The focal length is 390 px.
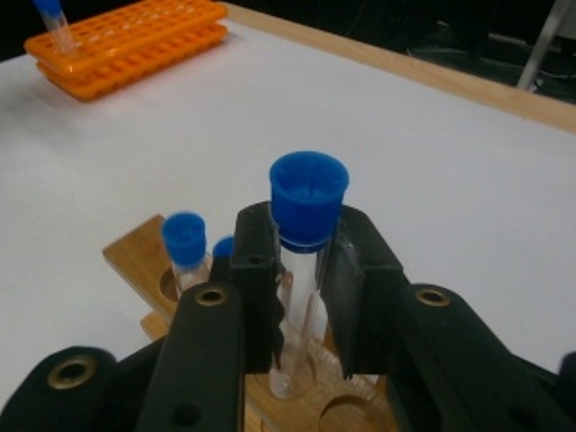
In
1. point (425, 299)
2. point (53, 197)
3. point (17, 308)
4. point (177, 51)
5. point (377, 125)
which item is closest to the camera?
point (425, 299)

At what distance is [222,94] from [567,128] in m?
0.380

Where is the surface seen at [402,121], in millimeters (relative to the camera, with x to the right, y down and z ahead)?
(118, -98, 415)

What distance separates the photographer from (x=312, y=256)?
0.088 m

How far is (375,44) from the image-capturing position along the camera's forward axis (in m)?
1.688

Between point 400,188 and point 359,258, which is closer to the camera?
point 359,258

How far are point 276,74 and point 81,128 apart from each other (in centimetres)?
23.9

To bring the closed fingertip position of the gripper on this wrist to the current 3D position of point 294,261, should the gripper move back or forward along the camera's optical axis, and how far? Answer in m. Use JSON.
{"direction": "back", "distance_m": 0.024}

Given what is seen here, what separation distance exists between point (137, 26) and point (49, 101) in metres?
0.148

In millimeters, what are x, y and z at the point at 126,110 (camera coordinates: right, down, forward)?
(-185, -121, 435)

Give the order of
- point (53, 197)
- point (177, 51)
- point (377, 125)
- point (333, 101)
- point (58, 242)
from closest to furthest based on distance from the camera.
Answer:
point (58, 242) → point (53, 197) → point (377, 125) → point (333, 101) → point (177, 51)

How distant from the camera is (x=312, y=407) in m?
0.123

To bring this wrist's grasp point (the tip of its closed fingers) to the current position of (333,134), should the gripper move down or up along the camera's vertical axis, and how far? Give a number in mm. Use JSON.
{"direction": "up", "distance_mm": 92}

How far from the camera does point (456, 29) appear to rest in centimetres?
181.6

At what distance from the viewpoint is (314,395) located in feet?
0.414

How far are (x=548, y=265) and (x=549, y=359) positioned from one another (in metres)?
0.075

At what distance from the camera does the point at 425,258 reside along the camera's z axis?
11.51 inches

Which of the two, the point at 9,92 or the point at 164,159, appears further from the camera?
the point at 9,92

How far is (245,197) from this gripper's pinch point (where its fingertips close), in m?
0.229

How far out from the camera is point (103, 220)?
317mm

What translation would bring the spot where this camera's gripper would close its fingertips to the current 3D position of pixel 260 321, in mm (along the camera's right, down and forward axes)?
(-7, 13, -33)

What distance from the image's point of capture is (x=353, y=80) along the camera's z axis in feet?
1.565

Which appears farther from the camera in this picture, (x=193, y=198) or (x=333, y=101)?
(x=333, y=101)

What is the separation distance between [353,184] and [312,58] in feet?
0.821

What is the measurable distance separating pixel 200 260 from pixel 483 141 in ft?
1.120

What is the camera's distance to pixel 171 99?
17.75 inches

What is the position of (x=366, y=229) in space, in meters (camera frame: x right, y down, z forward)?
(0.018, 0.003, 0.091)
